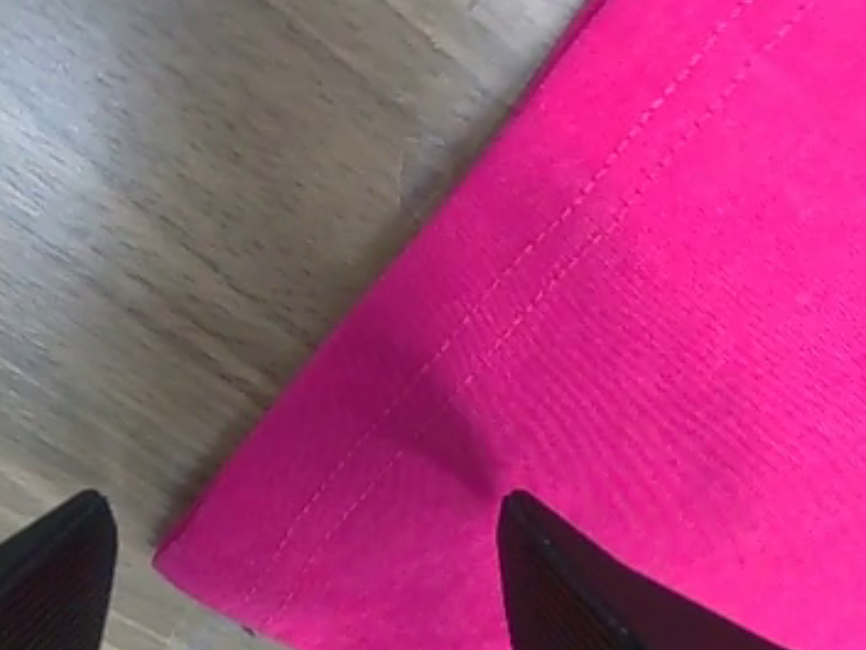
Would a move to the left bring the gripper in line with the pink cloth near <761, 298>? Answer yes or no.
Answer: No.
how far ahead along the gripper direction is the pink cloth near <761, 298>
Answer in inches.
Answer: 0.8
